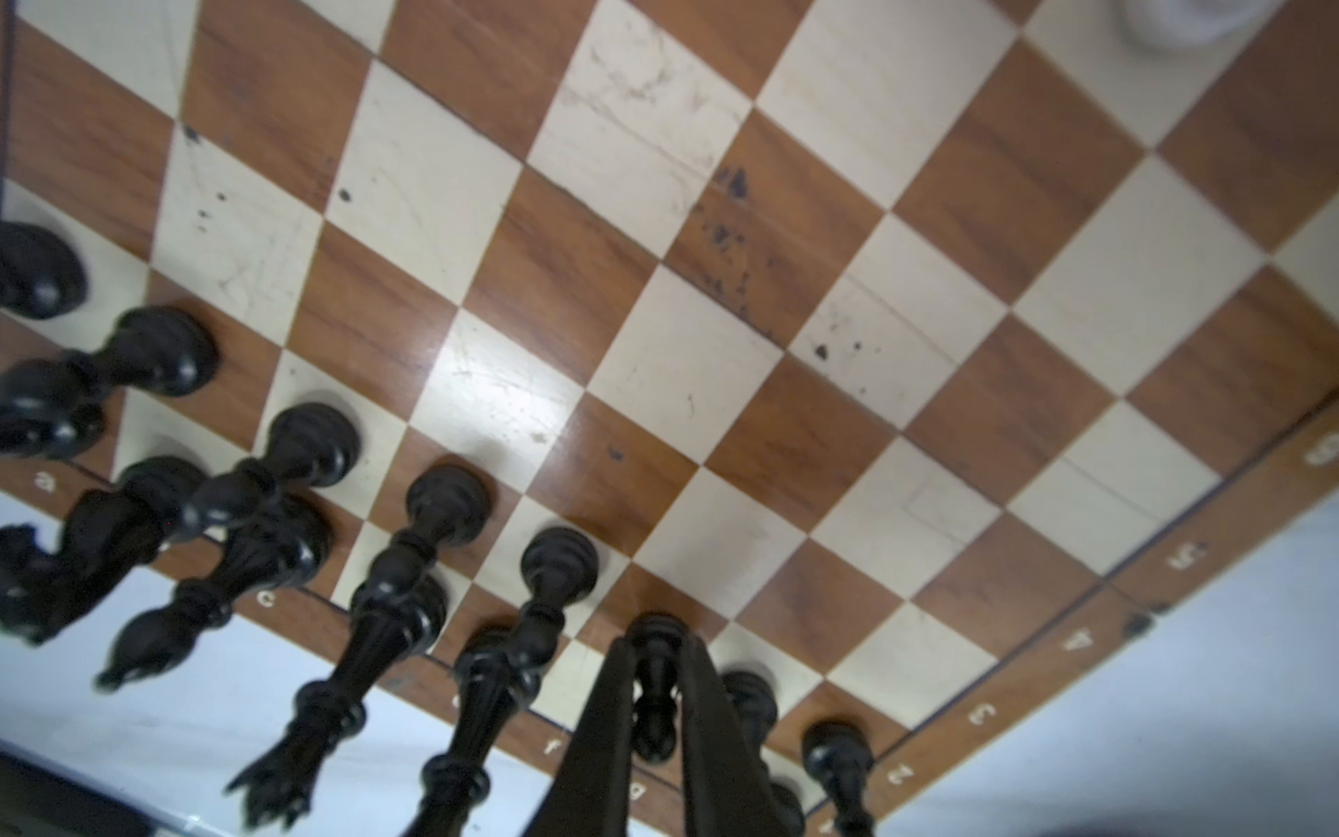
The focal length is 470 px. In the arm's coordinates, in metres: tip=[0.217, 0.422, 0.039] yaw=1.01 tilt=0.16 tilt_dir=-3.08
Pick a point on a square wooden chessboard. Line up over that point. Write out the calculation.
Square wooden chessboard: at (653, 217)
Going straight down, the gripper lands at: (647, 662)
Offset right in the picture ≈ 0.001 m
Offset up in the picture ≈ 0.080 m
Picture right, in the arm's axes = (cos(yaw), sin(yaw)) = (cos(1.01), sin(1.01)) = (0.532, 0.847)
Picture up, in the arm's axes = (-sin(yaw), cos(yaw)) = (-0.847, 0.532)
Move = offset right × picture right + offset up × picture up = 0.001 × (0.532, 0.847) + 0.080 × (-0.847, 0.532) = (-0.067, 0.043) m
Target = tip + move = (0.217, 0.422) + (-0.067, 0.043) = (0.150, 0.465) m
Distance to move = √((-0.067)² + 0.043²) = 0.080 m
Lined up to begin with (within 0.02 m)? 0.080 ≥ 0.02, so no
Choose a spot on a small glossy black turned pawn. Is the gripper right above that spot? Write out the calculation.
Small glossy black turned pawn: at (653, 699)
Going straight down, the gripper lands at: (647, 662)
Offset right in the picture ≈ 0.002 m
Offset up in the picture ≈ -0.001 m
Picture right, in the arm's axes = (cos(yaw), sin(yaw)) = (cos(1.01), sin(1.01)) = (0.532, 0.847)
Picture up, in the arm's axes = (-sin(yaw), cos(yaw)) = (-0.847, 0.532)
Move = offset right × picture right + offset up × picture up = 0.002 × (0.532, 0.847) + (-0.001) × (-0.847, 0.532) = (0.002, 0.001) m
Target = tip + move = (0.217, 0.422) + (0.002, 0.001) = (0.219, 0.423) m
Distance to move = √(0.002² + 0.001²) = 0.002 m
Lined up (within 0.02 m)? 0.002 < 0.02, so yes
